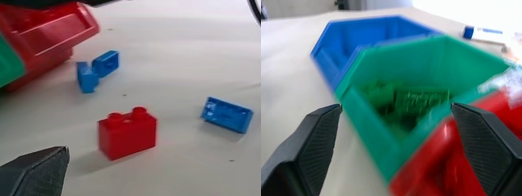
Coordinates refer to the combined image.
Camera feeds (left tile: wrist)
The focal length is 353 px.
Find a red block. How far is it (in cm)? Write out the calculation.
Location: (129, 132)
Edge pixels: (98, 140), (157, 124)
Size in pixels = sqrt((157 - 98)^2 + (140 - 124)^2) = 61 px
Physical size ≈ 3.6 cm
Distance from the camera = focal length * physical size / size in pixels = 353 * 3.6 / 61 = 20.8 cm
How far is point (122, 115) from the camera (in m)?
0.21
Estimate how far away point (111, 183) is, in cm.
19.0
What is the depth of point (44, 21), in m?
0.29
